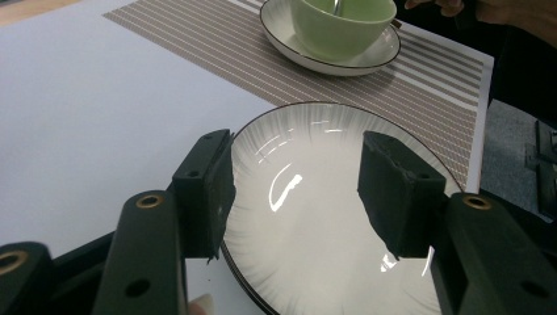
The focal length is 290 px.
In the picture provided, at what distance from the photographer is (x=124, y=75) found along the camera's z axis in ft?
0.944

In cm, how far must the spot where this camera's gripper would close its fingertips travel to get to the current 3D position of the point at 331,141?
14.7

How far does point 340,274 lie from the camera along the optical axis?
18.6 cm

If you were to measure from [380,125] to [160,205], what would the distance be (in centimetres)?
21.5

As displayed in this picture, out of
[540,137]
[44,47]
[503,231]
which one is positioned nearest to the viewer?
[503,231]

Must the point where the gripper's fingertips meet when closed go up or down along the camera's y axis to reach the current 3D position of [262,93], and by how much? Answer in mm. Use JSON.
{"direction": "up", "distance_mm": 69}

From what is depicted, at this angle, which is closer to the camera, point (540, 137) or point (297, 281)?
point (297, 281)

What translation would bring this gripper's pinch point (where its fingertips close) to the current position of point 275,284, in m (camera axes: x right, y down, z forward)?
(-0.012, 0.075, 0.059)

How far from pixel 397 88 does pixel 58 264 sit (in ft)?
1.184

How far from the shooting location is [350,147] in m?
0.253

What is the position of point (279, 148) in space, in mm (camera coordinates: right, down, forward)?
(1, -7, 236)

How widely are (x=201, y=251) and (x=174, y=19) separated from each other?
36.7 cm

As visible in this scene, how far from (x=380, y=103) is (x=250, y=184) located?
196mm

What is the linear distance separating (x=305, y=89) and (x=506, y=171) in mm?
1422

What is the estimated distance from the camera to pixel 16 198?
0.644 ft

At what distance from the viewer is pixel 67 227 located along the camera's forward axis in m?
0.190

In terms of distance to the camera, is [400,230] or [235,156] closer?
[400,230]

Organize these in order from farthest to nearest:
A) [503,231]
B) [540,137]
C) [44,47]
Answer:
[540,137] > [44,47] > [503,231]

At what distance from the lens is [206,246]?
83 mm

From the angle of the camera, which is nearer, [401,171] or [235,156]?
[401,171]

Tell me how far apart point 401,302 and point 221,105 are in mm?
222

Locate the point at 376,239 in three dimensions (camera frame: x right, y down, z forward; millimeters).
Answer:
(72, 60, 207)

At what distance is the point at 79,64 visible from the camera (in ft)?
0.944

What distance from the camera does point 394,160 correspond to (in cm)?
8.6

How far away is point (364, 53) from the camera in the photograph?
0.353 m

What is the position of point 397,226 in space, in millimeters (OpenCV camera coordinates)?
(35, 20, 82)

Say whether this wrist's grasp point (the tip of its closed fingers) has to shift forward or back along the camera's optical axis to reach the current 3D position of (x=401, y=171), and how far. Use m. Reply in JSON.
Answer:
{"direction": "back", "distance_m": 0.031}
